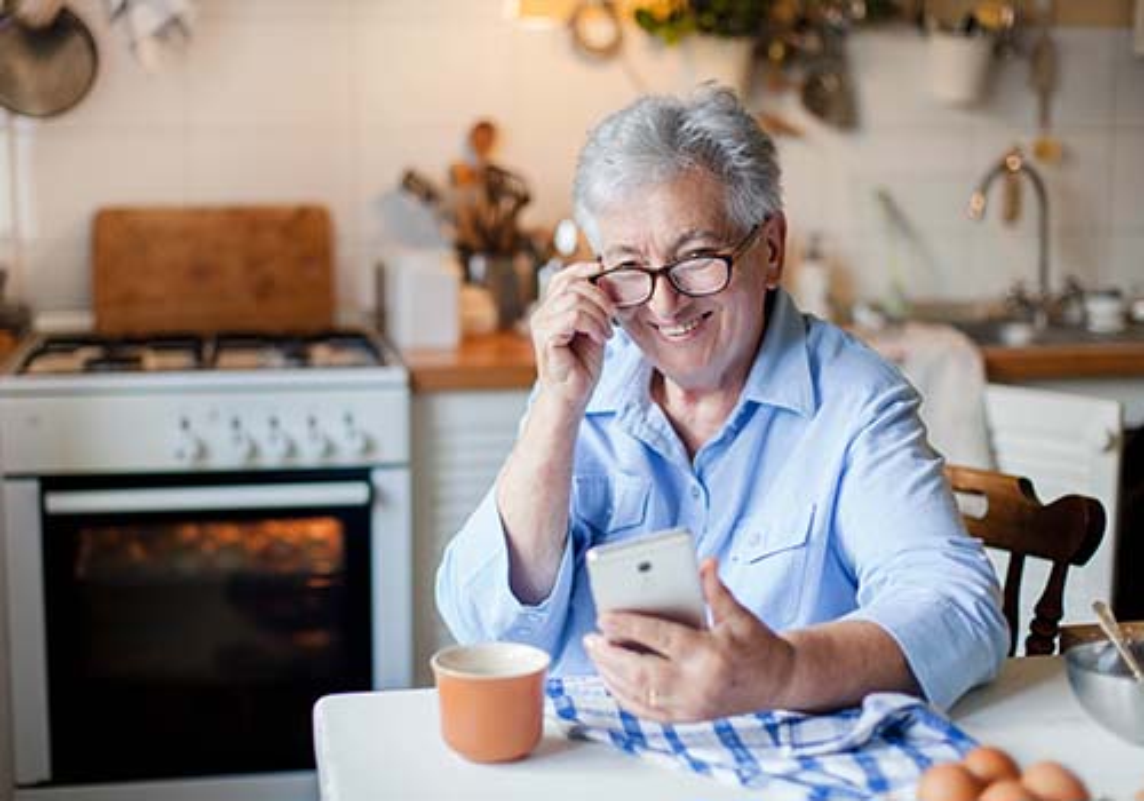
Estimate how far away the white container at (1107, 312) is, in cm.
368.2
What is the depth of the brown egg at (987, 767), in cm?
133.5
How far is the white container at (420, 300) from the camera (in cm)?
332.8
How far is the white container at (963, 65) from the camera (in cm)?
372.8
